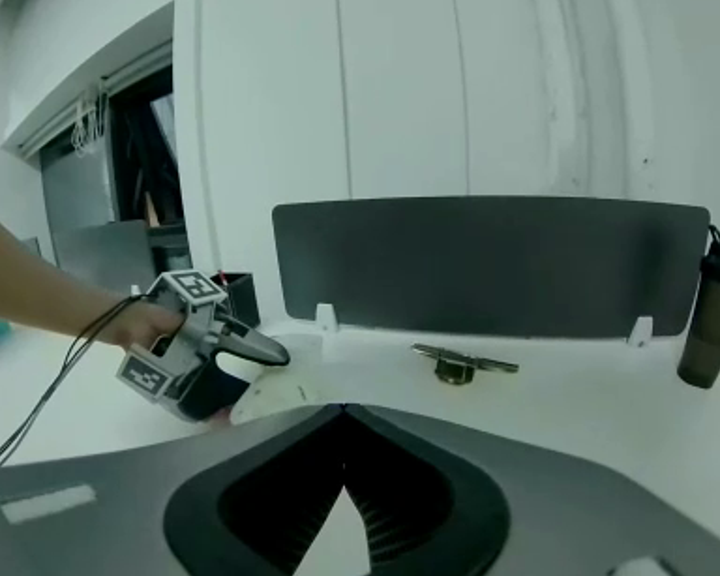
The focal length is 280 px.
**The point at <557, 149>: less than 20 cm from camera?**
No.

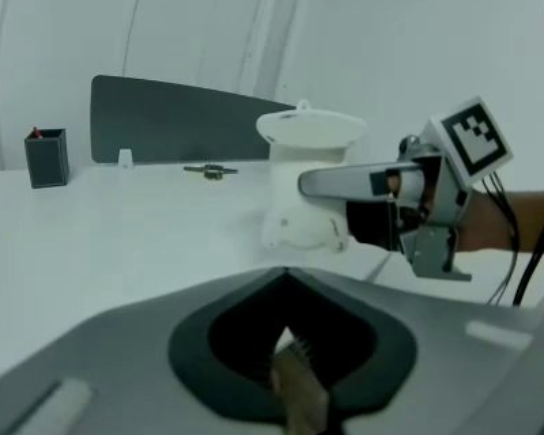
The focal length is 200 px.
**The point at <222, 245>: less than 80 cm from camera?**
Yes.

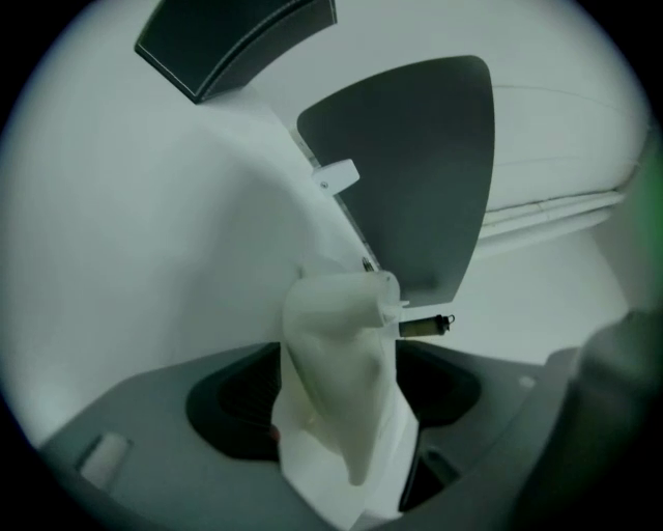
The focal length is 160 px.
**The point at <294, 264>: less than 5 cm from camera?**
No.

